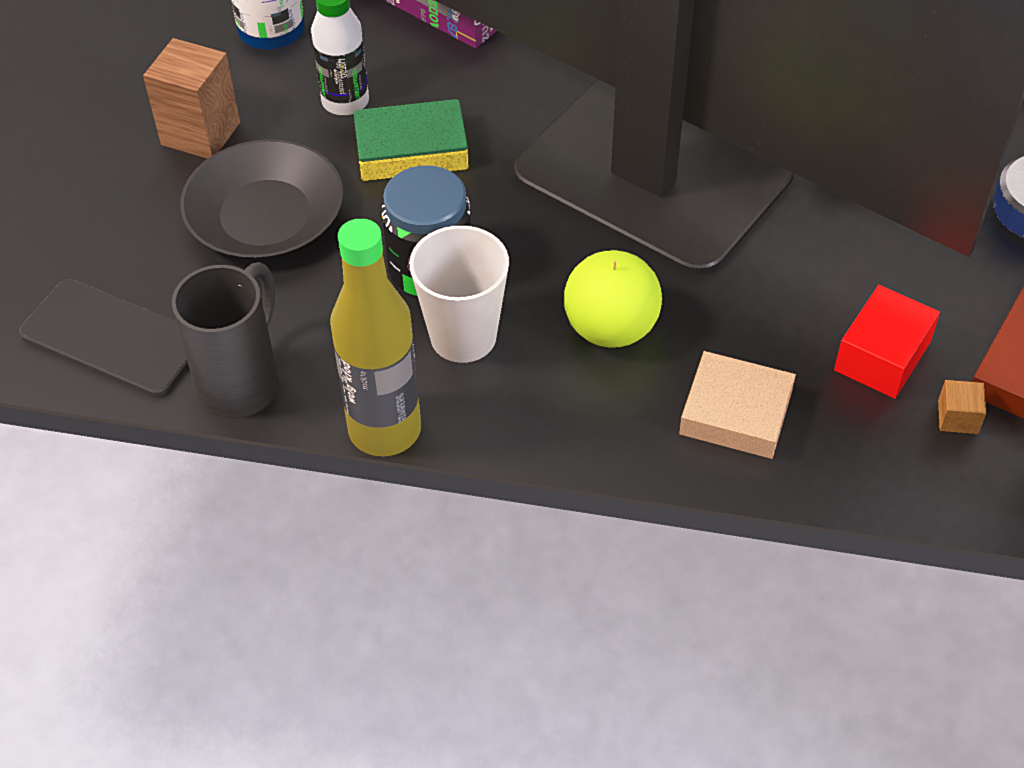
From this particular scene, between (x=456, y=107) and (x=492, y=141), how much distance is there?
47 mm

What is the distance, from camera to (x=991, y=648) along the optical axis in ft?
7.028

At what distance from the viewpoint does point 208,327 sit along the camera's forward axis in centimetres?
129.8

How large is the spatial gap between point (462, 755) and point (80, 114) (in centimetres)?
98.1

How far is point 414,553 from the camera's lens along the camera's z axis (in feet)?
7.357

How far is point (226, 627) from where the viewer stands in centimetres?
217.5

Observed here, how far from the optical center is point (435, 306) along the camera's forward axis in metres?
1.266

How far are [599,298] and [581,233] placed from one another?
14.9 centimetres

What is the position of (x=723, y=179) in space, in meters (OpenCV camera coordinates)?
(0.193, -0.186, 1.443)

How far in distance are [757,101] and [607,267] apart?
0.188 metres

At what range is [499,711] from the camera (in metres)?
2.095

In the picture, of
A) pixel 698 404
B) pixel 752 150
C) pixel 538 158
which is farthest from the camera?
pixel 538 158

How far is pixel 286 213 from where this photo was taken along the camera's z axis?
1.432 metres

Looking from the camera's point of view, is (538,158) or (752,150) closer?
(752,150)

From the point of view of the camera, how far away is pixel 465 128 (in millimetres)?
1502

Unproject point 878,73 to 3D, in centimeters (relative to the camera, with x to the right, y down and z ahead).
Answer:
(28.1, -23.8, 121.2)

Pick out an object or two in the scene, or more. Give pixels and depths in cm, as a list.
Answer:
- mug (234,351): 123.4 cm

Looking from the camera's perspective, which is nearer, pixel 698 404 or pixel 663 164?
pixel 698 404
